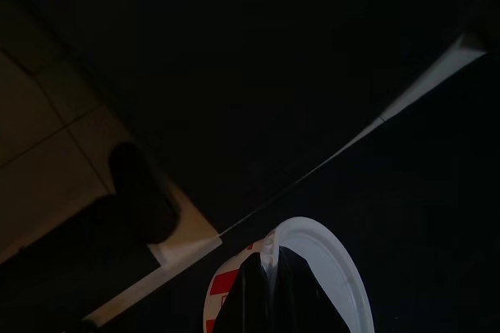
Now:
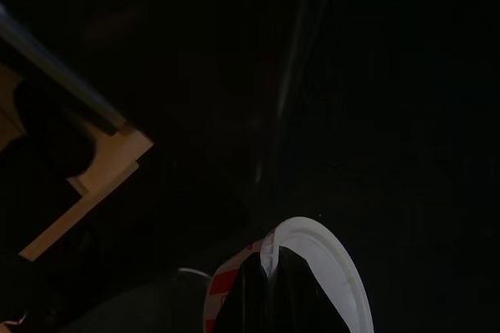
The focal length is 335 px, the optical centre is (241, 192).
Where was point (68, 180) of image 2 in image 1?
[149, 246]
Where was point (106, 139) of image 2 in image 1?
[191, 209]
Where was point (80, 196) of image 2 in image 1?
[159, 265]
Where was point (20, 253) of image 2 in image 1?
[90, 314]
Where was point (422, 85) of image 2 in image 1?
out of view
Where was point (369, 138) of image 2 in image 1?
[457, 251]
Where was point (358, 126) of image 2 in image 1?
[447, 237]
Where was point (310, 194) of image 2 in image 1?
[393, 301]
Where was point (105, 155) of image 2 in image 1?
[189, 226]
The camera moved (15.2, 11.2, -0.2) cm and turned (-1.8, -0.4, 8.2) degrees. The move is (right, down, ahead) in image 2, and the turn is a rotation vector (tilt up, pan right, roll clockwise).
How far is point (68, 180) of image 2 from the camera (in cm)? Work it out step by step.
Same point in image 1: (149, 246)
Lens distortion: small
With the camera's turn undone = (149, 246) rotated by (1.8, 0.4, -8.2) degrees = (160, 247)
Disparity in x = 160 - 68 = 92 px
Pixels from centre = 160 - 241 = -81 px
Depth = (focal length * move right - pixels from centre * move ahead) / disparity = (335 * 15.2 - (-81) * (-0.2)) / 92 = (5092 - 16.2) / 92 = 5075.8 / 92 = 55.2 cm
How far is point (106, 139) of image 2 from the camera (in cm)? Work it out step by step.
Same point in image 1: (191, 209)
Lens distortion: small
With the camera's turn undone = (191, 209) rotated by (1.8, 0.4, -8.2) degrees = (196, 205)
Disparity in x = 196 - 106 = 90 px
Pixels from centre = 196 - 241 = -45 px
Depth = (focal length * move right - pixels from centre * move ahead) / disparity = (335 * 15.2 - (-45) * (-0.2)) / 90 = (5092 - 9) / 90 = 5083 / 90 = 56.5 cm
